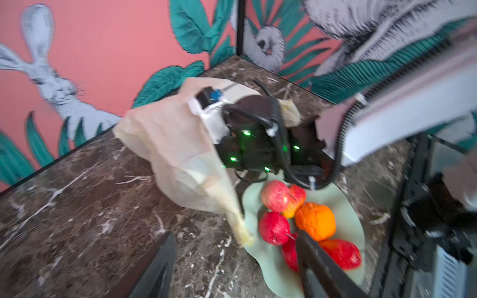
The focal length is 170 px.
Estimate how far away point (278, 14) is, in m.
0.62
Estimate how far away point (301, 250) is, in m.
0.09
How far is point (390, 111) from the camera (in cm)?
15.5
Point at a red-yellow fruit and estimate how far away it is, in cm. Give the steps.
Pixel: (274, 196)
Opposite edges: (264, 187), (288, 204)
Span in the image = sqrt((288 - 264)^2 + (204 - 187)^2) = 29 px
Physical span: about 5.5 cm
Depth = focal length * physical span / span in the image = 170 * 5.5 / 29 = 32.2 cm
